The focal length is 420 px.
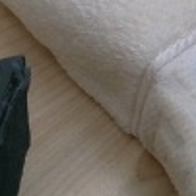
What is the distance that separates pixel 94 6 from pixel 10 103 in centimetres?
8.2

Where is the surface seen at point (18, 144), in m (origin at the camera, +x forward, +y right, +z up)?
(0.090, -0.017, -0.010)

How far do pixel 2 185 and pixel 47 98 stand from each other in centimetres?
11.4

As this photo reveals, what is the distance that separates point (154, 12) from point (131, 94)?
0.102ft

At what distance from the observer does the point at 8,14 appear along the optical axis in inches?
8.52

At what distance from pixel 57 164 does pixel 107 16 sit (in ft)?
0.207

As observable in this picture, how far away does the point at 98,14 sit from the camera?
155mm

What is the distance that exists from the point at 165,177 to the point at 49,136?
5.1cm

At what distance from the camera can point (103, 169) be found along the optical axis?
173 millimetres

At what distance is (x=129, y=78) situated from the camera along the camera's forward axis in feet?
0.506

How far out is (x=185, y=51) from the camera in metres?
0.149

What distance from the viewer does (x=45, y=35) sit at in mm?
179

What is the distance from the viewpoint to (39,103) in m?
0.188

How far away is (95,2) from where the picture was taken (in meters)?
0.156

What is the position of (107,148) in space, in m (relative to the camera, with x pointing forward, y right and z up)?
(0.179, 0.004, -0.021)

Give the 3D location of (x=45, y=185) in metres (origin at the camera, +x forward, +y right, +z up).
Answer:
(0.168, -0.021, -0.034)

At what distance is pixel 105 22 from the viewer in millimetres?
154
